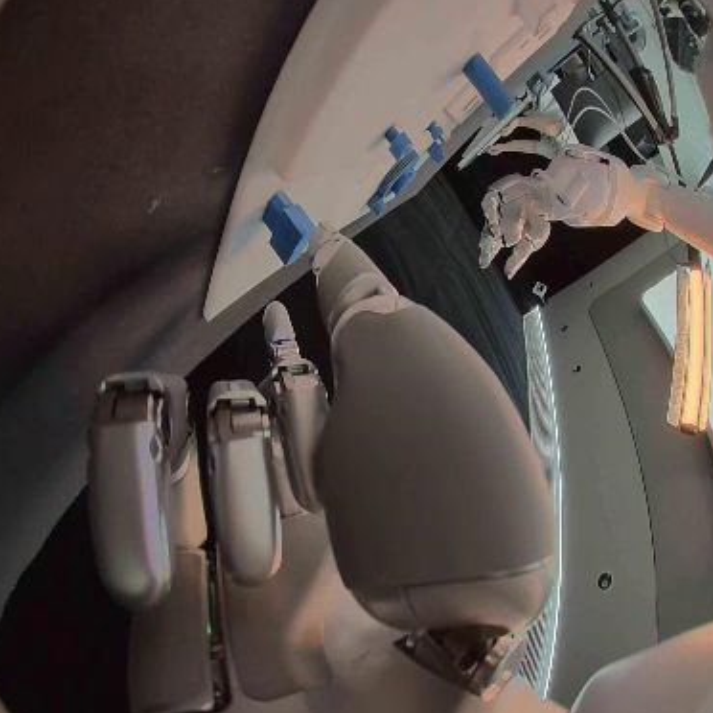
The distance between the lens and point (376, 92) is 8.1 cm.
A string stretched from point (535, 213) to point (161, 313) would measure 46.0 cm.
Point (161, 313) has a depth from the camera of 11.0 cm.
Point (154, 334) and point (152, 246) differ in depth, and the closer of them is point (152, 246).
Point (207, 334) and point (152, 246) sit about 13.3 cm from each other.
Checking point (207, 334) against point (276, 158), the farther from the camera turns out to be point (207, 334).
